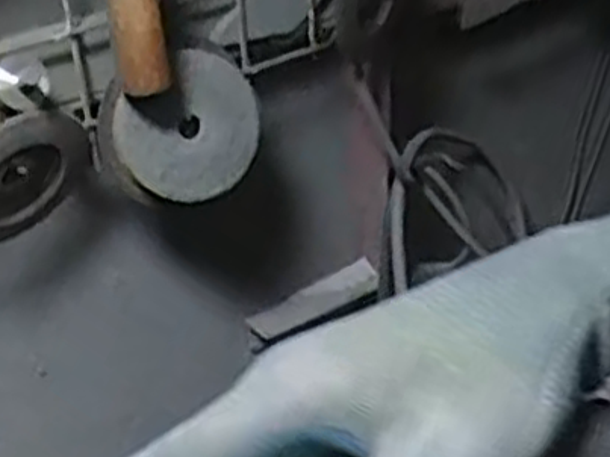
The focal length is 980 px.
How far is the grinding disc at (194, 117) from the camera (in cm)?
59.3
